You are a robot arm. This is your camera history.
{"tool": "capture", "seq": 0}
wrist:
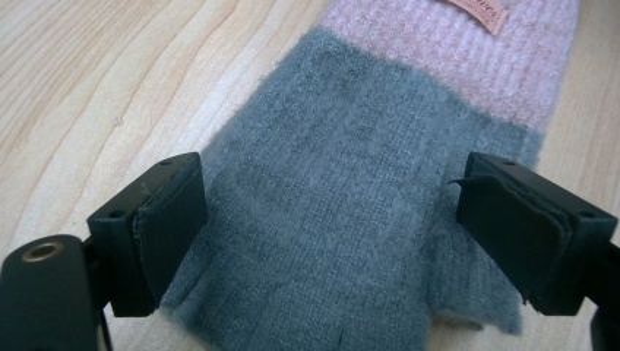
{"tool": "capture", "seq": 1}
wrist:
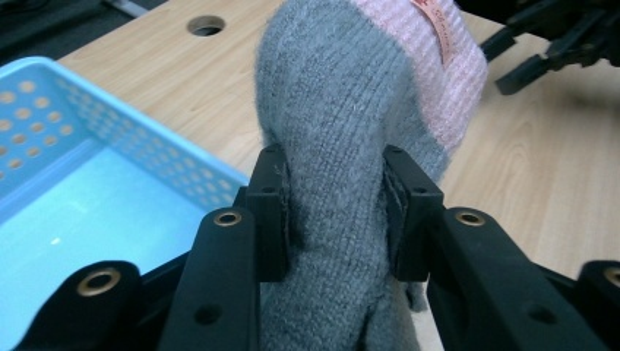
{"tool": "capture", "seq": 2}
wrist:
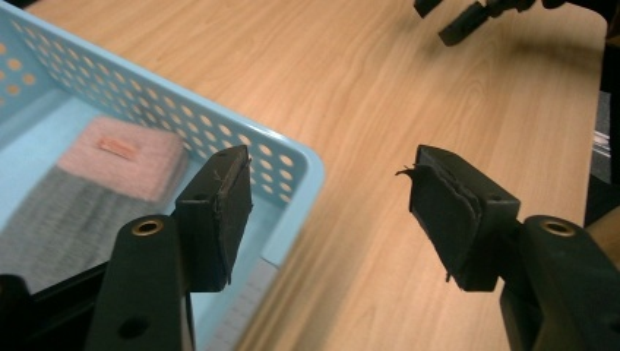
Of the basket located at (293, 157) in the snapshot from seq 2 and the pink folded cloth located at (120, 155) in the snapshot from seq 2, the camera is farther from the pink folded cloth.
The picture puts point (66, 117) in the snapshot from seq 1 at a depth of 27 cm.
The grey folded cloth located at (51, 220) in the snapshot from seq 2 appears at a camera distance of 20 cm.
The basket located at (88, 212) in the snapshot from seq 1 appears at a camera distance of 26 cm.
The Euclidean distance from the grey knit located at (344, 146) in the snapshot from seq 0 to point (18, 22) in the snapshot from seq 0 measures 15 cm.
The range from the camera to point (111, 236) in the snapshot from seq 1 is 25 cm.
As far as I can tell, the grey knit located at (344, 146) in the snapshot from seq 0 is 11 cm from the camera.
